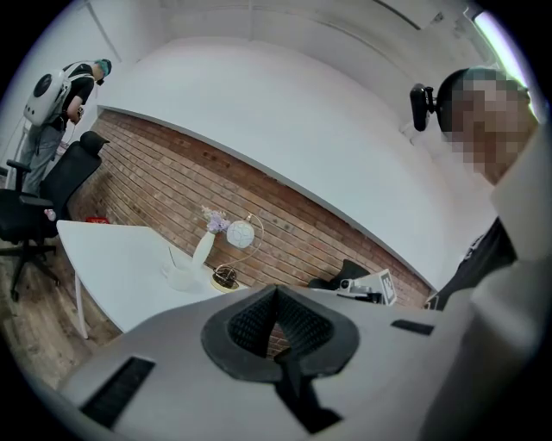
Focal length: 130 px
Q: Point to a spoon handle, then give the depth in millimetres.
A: Not in this picture
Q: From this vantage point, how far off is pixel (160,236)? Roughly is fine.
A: 688mm
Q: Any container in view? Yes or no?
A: Yes
